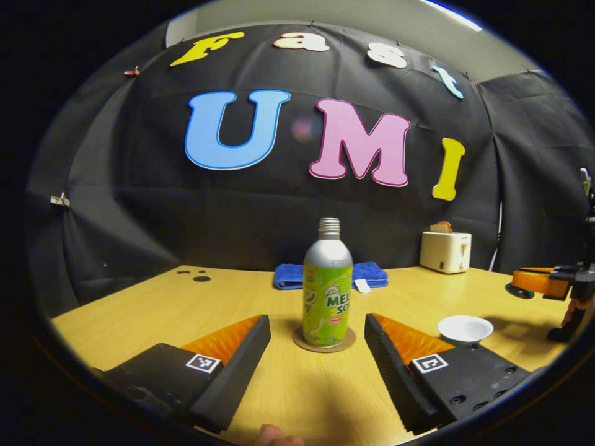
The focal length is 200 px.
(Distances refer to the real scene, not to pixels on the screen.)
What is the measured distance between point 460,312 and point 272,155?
606 mm

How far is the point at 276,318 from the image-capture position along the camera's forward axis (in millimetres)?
292

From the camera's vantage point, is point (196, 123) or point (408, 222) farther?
point (408, 222)

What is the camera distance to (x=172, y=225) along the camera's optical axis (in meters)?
0.496

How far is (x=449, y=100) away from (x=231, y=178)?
0.997 metres

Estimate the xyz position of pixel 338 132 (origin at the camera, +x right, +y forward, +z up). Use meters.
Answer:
(0.110, 0.506, 0.294)

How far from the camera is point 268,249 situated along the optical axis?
564 mm

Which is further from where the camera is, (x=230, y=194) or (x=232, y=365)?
(x=230, y=194)

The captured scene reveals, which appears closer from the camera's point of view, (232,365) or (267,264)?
(232,365)

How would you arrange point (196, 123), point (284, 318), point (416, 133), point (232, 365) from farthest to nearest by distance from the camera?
point (416, 133), point (196, 123), point (284, 318), point (232, 365)

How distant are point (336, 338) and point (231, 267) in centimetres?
43.8

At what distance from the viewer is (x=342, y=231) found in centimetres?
58.7

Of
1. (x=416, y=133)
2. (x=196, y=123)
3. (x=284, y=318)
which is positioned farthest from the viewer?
(x=416, y=133)

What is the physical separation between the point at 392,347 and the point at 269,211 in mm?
487

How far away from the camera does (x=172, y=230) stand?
49.9 centimetres

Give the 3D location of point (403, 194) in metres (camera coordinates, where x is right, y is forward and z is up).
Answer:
(0.357, 0.595, 0.113)

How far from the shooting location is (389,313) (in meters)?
0.297

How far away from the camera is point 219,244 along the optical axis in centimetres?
53.8

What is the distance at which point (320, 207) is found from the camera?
555 millimetres

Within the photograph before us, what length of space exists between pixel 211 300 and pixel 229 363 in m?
0.319

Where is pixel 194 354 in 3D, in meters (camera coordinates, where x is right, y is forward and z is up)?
(-0.052, 0.066, -0.070)

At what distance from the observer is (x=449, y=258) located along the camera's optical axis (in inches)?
20.50

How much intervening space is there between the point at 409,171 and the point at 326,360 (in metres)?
0.658
